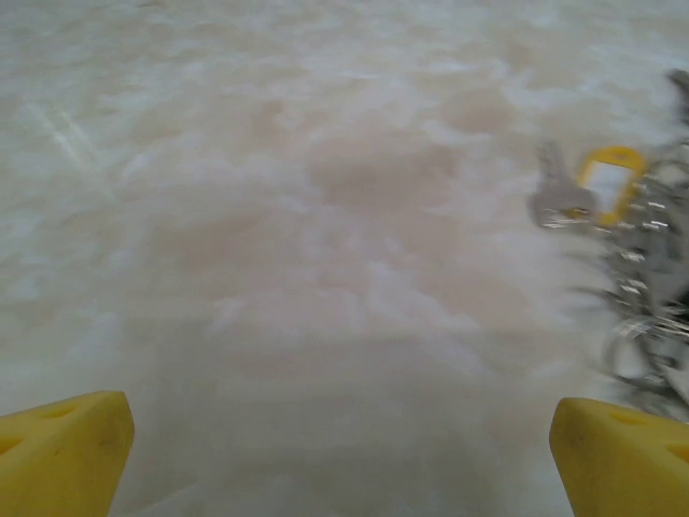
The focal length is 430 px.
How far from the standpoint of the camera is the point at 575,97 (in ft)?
0.71

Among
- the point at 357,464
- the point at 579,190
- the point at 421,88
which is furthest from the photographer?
the point at 421,88

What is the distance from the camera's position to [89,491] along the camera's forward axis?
81mm

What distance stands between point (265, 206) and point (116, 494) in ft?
0.40

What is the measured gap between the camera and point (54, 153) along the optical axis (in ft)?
0.75

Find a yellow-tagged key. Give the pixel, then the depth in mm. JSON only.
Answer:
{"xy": [608, 181], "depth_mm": 184}

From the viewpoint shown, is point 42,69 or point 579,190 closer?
point 579,190

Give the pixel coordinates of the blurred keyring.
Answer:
[659, 270]

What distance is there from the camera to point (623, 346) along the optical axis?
0.14m

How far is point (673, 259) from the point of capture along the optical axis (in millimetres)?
160

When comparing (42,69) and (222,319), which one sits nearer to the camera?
(222,319)

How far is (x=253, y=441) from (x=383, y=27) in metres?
0.25

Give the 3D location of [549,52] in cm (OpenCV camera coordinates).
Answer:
(12.1, -11.9, 23.8)

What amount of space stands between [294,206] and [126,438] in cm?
12.0

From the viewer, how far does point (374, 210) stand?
0.19 m

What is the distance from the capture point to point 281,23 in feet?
0.92

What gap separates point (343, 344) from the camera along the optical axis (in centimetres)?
15.3

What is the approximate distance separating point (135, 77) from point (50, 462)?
25.5 cm

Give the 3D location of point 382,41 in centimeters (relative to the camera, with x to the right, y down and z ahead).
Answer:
(2.8, -13.5, 25.8)
